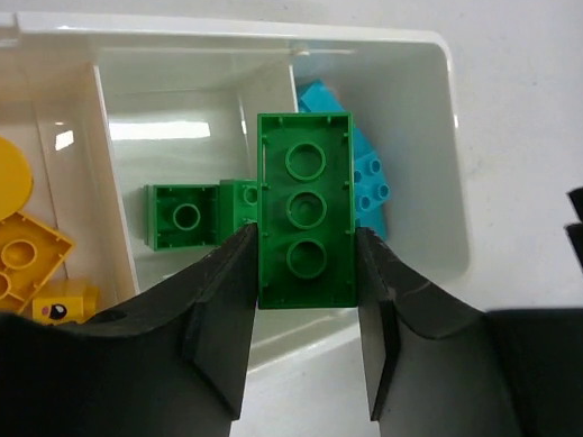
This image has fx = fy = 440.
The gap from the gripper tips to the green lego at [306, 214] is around 1 cm.
